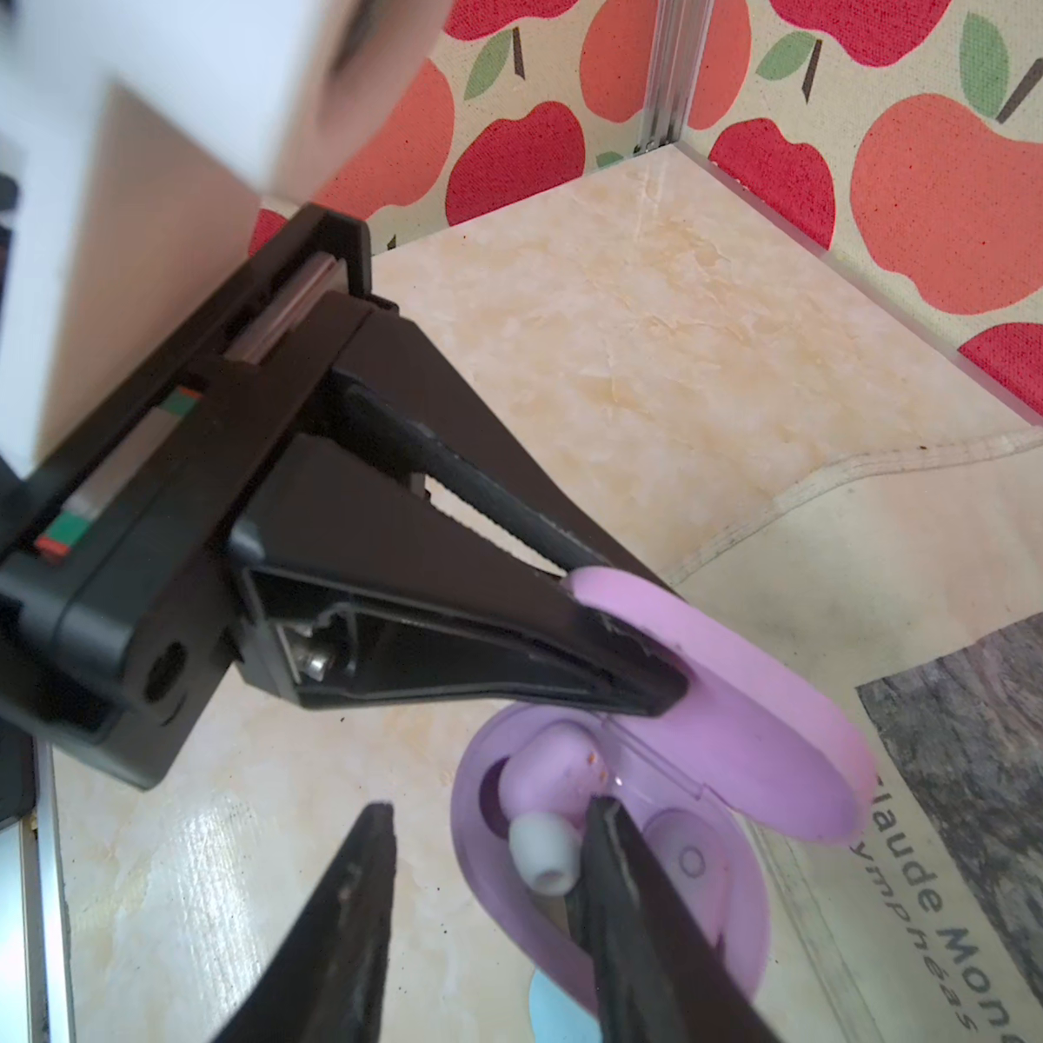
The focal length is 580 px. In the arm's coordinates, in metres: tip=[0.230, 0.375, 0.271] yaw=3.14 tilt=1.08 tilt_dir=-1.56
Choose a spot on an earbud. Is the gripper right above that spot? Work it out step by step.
Earbud: pixel (552, 776)
Going straight down, the gripper lands at: (489, 844)
Gap right in the image ~ 0.012 m
Gap up in the image ~ 0.009 m
Image right, in the arm's axes = (cos(yaw), sin(yaw)) = (cos(3.14), sin(3.14)) = (-1.000, 0.002)
Image up, in the arm's axes = (-sin(yaw), cos(yaw)) = (-0.002, -1.000)
Move = gap right * image right + gap up * image up = 0.012 * (-1.000, 0.002) + 0.009 * (-0.002, -1.000) = (-0.012, -0.009) m
New position = tip + move = (0.230, 0.375) + (-0.012, -0.009) = (0.218, 0.366) m
Length of the move = sqrt((-0.012)**2 + (-0.009)**2) = 0.015 m
Lined up (within 0.02 m)? 0.015 < 0.02, so yes
